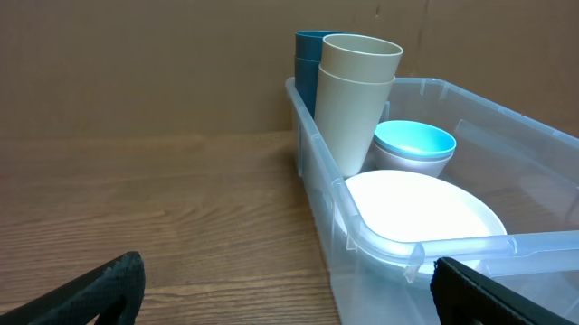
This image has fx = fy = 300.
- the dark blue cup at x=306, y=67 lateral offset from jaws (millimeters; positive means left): -21
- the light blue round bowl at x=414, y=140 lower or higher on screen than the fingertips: higher
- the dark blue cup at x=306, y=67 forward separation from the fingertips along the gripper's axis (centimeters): 34.0
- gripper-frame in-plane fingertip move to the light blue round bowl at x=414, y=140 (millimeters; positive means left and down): [-192, 96]
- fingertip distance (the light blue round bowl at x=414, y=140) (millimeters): 414
